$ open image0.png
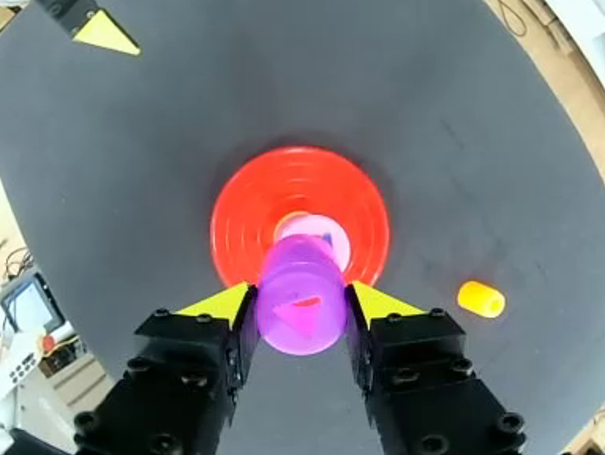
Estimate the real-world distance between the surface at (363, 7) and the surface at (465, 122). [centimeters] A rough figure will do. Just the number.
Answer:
18
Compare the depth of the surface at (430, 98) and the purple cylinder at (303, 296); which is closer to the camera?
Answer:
purple cylinder at (303, 296)
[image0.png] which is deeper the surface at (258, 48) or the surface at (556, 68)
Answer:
surface at (556, 68)
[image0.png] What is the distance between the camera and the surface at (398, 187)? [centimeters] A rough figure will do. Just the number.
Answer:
33
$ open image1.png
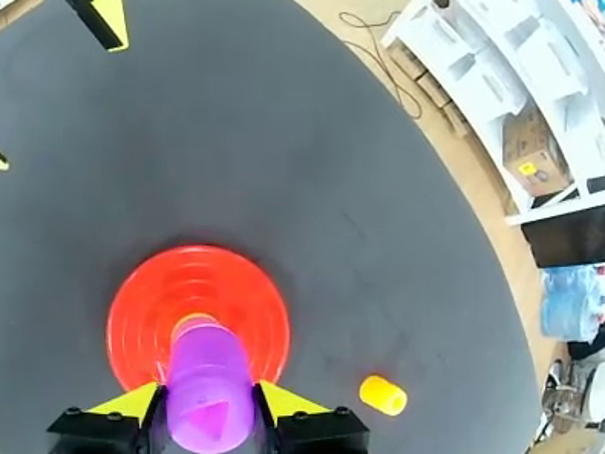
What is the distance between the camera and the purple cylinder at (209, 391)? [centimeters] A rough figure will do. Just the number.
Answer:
8
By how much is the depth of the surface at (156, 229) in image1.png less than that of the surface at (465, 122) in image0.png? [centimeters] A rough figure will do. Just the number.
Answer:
5
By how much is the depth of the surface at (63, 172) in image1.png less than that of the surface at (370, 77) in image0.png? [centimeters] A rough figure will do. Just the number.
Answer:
6
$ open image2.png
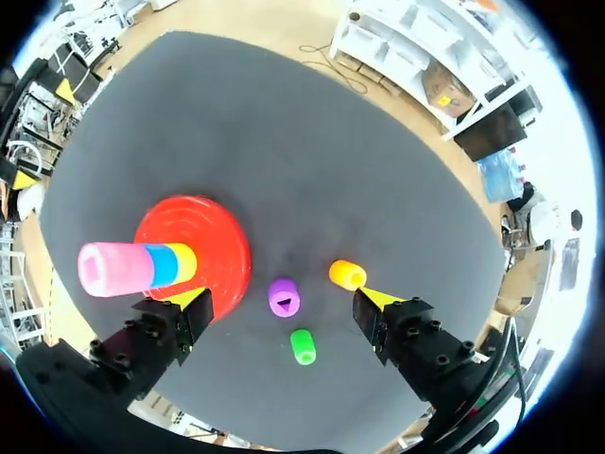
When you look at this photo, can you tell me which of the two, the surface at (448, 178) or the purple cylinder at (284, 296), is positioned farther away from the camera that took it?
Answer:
surface at (448, 178)
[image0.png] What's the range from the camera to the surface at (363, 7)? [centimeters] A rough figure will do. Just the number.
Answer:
31
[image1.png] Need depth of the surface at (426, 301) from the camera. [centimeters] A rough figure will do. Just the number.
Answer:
37
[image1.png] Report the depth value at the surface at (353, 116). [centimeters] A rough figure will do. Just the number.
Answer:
38
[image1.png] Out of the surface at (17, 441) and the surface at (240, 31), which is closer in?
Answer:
surface at (17, 441)
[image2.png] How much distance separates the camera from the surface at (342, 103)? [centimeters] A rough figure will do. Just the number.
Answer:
28
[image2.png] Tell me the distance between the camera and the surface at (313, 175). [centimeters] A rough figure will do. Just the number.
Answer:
26
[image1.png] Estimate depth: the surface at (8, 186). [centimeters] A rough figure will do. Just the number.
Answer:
23
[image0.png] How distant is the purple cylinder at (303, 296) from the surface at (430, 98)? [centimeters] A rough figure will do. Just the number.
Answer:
31
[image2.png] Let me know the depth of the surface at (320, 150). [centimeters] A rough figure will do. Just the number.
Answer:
27
